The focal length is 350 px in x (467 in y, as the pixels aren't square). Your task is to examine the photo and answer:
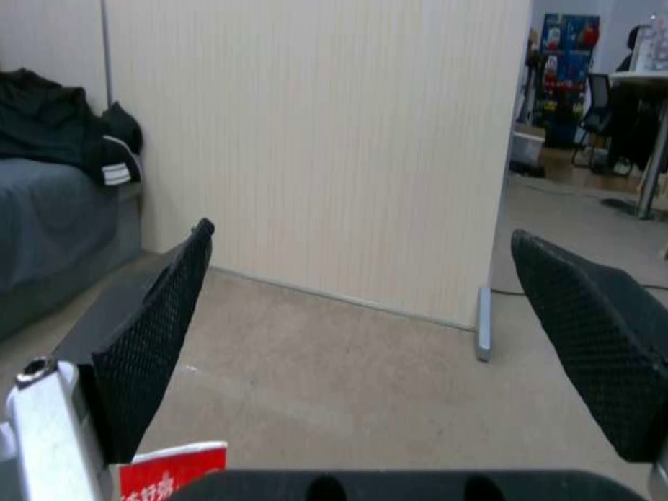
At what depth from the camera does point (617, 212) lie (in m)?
2.33

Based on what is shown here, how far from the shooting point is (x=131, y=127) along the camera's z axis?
3.821ft

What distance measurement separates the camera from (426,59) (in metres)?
0.93

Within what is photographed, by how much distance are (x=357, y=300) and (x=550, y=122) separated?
6.38m

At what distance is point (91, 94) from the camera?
47.19 inches

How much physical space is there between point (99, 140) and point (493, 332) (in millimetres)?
1270

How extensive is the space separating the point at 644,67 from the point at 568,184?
0.82 meters

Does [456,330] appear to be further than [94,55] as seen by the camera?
No

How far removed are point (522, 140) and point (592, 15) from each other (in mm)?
4566

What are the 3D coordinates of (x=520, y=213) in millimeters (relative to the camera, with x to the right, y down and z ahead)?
(1140, -171, 2136)

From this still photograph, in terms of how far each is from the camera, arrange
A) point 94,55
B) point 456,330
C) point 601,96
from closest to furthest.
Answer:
1. point 456,330
2. point 94,55
3. point 601,96

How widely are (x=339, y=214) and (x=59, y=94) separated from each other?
0.95 m

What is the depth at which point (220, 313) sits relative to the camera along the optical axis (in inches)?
39.79

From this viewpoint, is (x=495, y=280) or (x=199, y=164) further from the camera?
(x=495, y=280)

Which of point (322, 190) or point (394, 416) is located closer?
point (394, 416)

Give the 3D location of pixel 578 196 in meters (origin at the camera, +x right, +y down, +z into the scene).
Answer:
(1.877, -0.311, 2.672)

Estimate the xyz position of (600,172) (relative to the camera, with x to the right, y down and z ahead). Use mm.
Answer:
(2857, -625, 3719)

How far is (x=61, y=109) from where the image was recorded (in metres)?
1.11

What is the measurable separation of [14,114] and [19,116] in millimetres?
15

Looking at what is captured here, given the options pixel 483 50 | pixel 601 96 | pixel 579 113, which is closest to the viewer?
pixel 483 50

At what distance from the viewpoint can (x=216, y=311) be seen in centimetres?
101.6

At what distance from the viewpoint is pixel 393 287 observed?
106.9 cm

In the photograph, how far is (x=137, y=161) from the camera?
1183 mm
